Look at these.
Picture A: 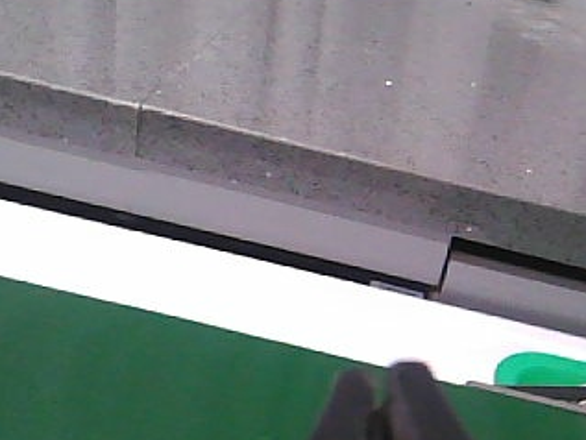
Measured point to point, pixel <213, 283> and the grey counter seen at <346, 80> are 214mm apart.
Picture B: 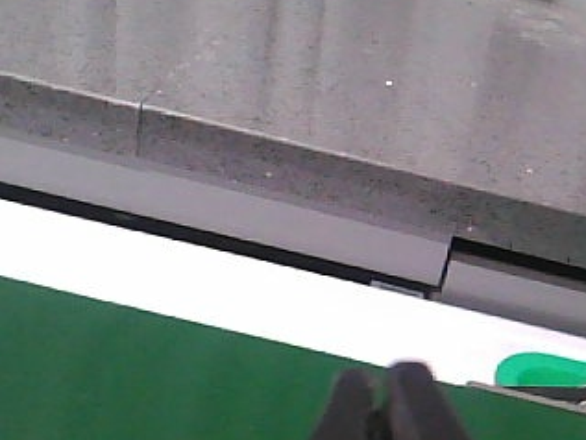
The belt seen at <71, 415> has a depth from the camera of 386mm.
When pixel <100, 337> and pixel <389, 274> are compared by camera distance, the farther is pixel <389, 274>.
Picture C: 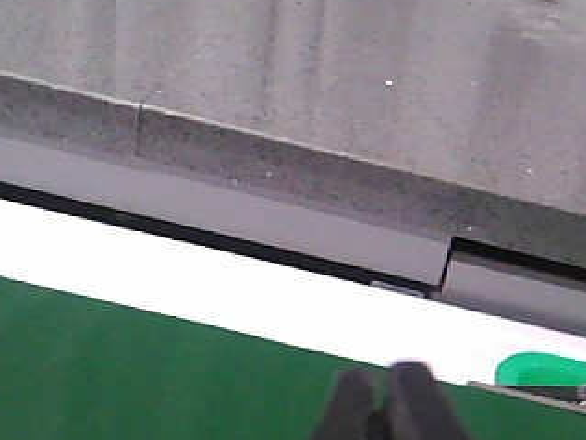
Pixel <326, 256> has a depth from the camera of 647mm.
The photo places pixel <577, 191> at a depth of 612mm.
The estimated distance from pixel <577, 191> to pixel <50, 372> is 372mm.
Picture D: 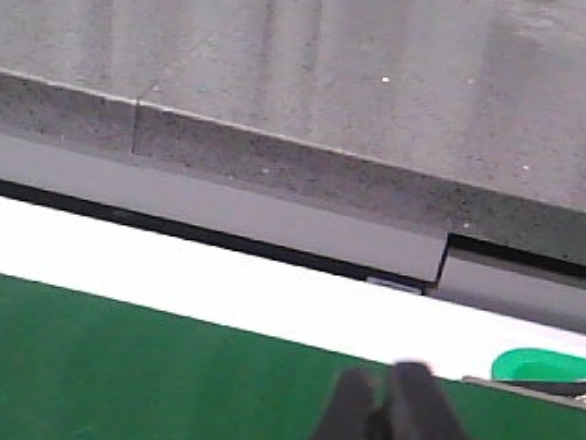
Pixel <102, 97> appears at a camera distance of 611mm.
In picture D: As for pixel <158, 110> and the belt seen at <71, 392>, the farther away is pixel <158, 110>.
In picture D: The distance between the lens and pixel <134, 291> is 586mm.
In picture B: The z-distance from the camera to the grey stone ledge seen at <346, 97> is 691mm.
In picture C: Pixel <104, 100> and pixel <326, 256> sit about 184mm from each other.
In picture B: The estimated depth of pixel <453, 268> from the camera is 632mm.
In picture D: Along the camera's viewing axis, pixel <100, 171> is 646mm out.
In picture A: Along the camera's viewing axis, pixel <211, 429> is 390mm out.
